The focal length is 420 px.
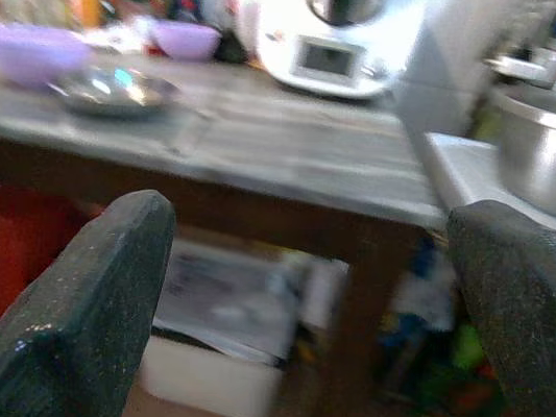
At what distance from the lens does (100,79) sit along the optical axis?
0.537 meters

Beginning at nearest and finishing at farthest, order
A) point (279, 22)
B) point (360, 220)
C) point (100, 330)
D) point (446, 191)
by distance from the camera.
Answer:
point (100, 330) < point (360, 220) < point (446, 191) < point (279, 22)

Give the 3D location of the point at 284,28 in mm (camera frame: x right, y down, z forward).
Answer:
(11, -317, 729)

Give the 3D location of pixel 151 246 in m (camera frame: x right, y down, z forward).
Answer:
(-0.025, 0.007, 0.083)

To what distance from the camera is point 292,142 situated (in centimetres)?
50.9

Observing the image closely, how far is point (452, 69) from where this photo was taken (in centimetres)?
92.0

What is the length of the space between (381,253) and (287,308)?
53.2 centimetres

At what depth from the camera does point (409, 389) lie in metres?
0.936

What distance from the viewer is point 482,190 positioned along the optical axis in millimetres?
488

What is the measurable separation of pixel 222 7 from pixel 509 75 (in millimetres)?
579

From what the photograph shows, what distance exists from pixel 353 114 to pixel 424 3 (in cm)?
26.0

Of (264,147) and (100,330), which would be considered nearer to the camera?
(100,330)

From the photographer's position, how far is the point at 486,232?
87 mm

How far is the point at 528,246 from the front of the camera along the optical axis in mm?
76

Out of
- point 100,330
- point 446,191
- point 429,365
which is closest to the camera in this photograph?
point 100,330

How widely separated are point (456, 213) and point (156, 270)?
7.0 centimetres

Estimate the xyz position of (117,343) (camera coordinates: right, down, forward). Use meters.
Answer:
(-0.026, 0.022, 0.069)

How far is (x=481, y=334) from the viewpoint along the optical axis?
89mm

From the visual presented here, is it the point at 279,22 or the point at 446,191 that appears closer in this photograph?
the point at 446,191

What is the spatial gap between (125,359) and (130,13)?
37.24 inches

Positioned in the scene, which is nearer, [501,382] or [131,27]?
[501,382]

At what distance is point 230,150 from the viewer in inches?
17.86

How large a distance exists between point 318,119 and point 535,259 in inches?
22.47
